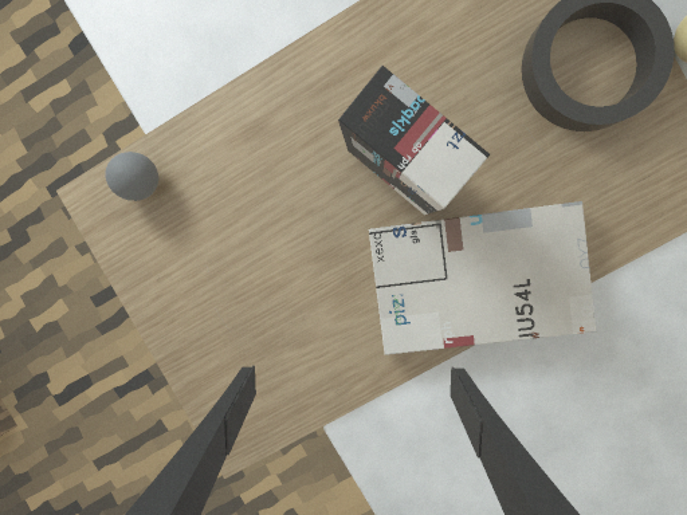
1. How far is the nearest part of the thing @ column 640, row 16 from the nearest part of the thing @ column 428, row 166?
3.2 in.
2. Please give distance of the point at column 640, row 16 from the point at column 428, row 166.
8.6 in.
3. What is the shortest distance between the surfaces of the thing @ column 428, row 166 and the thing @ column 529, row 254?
0.2 in.
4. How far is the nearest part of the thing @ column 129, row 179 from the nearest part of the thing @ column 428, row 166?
6.2 in.
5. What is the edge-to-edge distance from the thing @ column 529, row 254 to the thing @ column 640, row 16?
2.3 in.
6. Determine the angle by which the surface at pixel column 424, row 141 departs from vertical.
90 degrees.
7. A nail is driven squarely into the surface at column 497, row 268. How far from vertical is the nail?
0 degrees.
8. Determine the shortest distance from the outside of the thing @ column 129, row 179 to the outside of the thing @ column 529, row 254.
7.1 in.
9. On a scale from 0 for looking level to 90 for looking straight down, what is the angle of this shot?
85 degrees.
